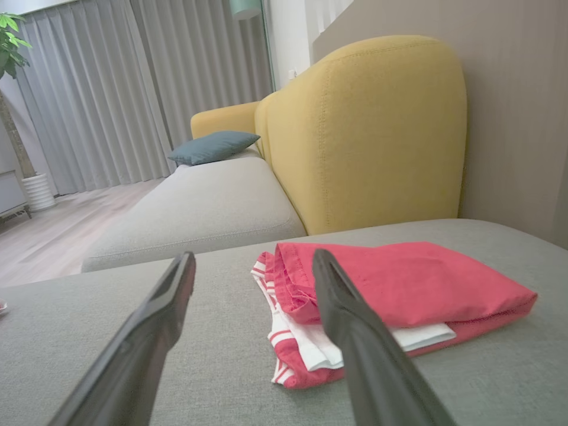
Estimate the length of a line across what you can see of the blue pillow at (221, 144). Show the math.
Real size ≈ 54.3 cm
Edge pixels: (174, 161), (254, 134)
Size in the image = √((254 - 174)² + (161 - 134)²) = 84 px
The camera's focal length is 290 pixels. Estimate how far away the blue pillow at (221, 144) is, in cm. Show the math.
Depth = focal length × real size / size in the image = 290 × 54.3 / 84 = 187.5 cm
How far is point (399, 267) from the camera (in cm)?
28.6
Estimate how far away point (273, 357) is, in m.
0.251
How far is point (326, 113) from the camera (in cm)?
53.9
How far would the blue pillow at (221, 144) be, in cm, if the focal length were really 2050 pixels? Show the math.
Depth = focal length × real size / size in the image = 2050 × 54.3 / 84 = 1325.2 cm
